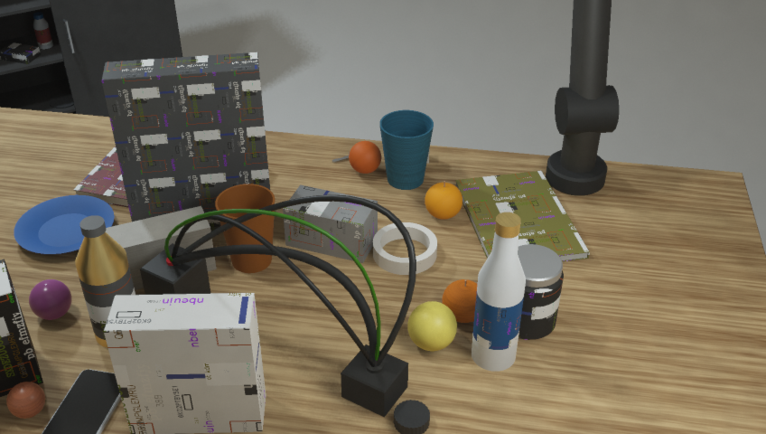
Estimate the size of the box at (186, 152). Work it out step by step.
Actual span ≈ 23.8 cm
Endpoints: (178, 57), (192, 207)
Span in the image = √((192 − 178)² + (207 − 57)²) = 151 px
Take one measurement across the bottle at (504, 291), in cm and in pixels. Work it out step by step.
Actual span ≈ 5.8 cm
Endpoints: (476, 289), (523, 293)
Span in the image = √((523 − 476)² + (293 − 289)²) = 47 px
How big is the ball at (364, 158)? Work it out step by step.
Actual span ≈ 5.4 cm
Endpoints: (364, 141), (364, 173)
Span in the image = 173 − 141 = 32 px
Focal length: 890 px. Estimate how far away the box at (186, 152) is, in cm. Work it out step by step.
Distance = focal length × actual span / span in the image = 890 × 23.8 / 151 = 140.3 cm
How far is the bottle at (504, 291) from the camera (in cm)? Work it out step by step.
Distance = focal length × actual span / span in the image = 890 × 5.8 / 47 = 109.8 cm
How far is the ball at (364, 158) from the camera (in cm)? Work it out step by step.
Distance = focal length × actual span / span in the image = 890 × 5.4 / 32 = 150.2 cm
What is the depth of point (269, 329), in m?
1.239
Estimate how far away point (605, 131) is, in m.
1.444
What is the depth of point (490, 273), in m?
1.094
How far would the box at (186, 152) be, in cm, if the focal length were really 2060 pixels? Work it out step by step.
Distance = focal length × actual span / span in the image = 2060 × 23.8 / 151 = 324.7 cm
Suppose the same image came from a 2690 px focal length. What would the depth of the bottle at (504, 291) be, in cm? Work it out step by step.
Distance = focal length × actual span / span in the image = 2690 × 5.8 / 47 = 332.0 cm
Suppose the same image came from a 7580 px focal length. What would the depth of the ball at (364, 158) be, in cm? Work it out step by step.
Distance = focal length × actual span / span in the image = 7580 × 5.4 / 32 = 1279.1 cm
